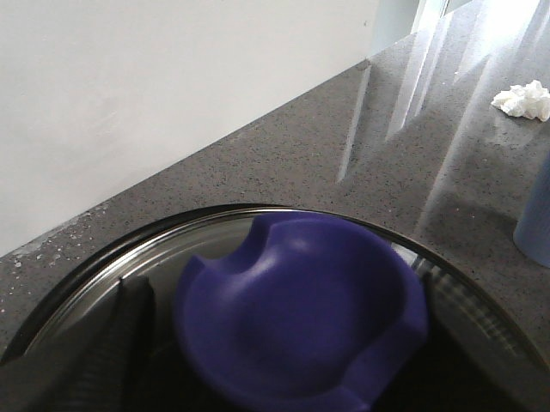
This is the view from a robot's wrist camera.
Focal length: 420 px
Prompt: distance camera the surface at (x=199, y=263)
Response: 11.1 centimetres.

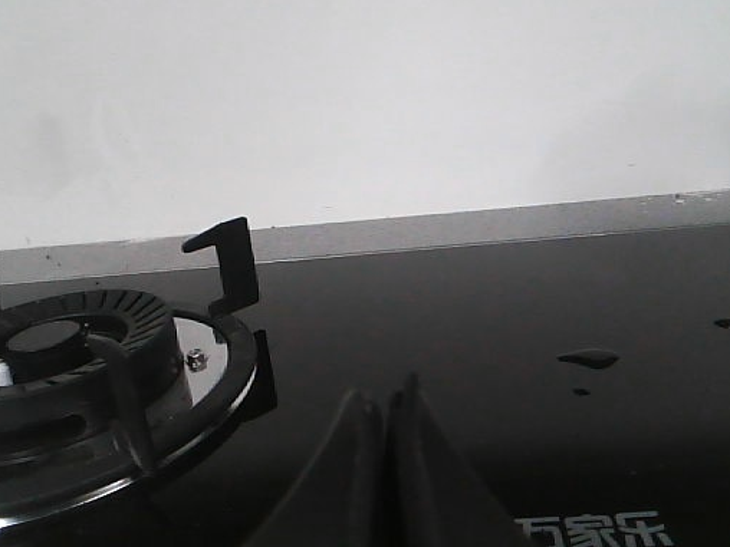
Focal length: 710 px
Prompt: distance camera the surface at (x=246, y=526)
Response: 25.5 centimetres.

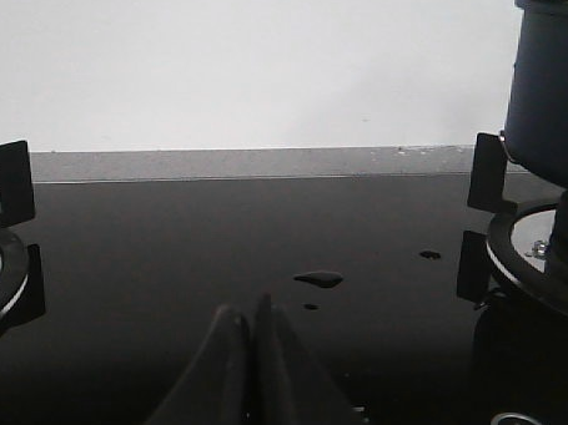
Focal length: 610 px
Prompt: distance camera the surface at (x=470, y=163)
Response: 54.9 centimetres.

